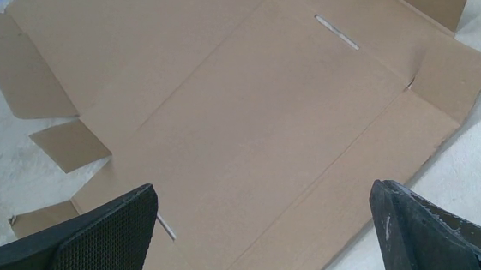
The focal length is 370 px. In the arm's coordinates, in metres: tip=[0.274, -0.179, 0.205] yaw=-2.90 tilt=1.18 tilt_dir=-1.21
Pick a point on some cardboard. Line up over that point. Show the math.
Cardboard: pixel (261, 93)
Where the gripper would land: (338, 218)
Offset right in the picture: about -0.071 m
Offset up in the picture: about 0.124 m
Picture right, in the arm's axes = (cos(yaw), sin(yaw)) = (cos(-2.90), sin(-2.90)) = (-0.971, -0.239)
Picture up, in the arm's axes = (-sin(yaw), cos(yaw)) = (0.239, -0.971)
Move = offset right * picture right + offset up * picture up = -0.071 * (-0.971, -0.239) + 0.124 * (0.239, -0.971) = (0.099, -0.103) m
Target = tip + move = (0.274, -0.179) + (0.099, -0.103) = (0.373, -0.282) m
Distance to move = sqrt(0.099^2 + (-0.103)^2) = 0.143 m
Lined up before moving (within 0.02 m)? 0.143 >= 0.02, so no
